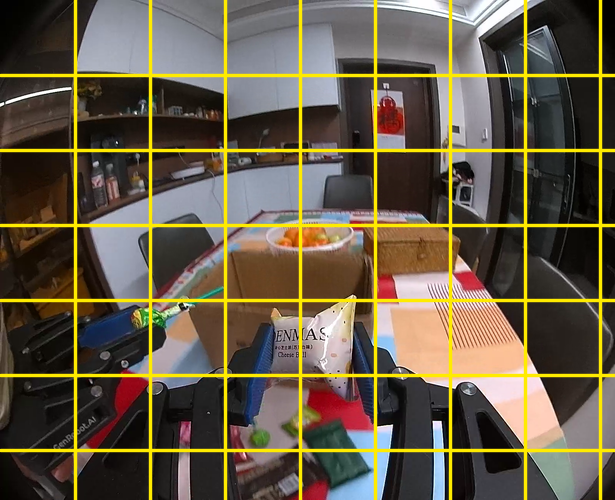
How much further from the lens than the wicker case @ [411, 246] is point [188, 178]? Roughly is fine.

0.78 metres.

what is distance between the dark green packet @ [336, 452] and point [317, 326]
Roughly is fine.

0.21 metres.

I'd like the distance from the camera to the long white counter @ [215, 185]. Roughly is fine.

1.61 metres.

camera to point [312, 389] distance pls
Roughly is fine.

0.31 metres.

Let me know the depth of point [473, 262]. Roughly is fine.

0.62 metres.

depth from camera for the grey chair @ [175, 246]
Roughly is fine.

0.90 metres.

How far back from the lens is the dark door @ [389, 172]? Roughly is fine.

2.25 metres.

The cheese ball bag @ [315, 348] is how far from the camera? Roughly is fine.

0.10 metres.

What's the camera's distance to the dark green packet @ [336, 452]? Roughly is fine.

0.21 metres.

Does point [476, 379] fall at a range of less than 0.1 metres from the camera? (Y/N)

N.

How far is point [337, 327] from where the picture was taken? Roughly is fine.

0.11 metres.

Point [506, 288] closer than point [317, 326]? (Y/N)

N.

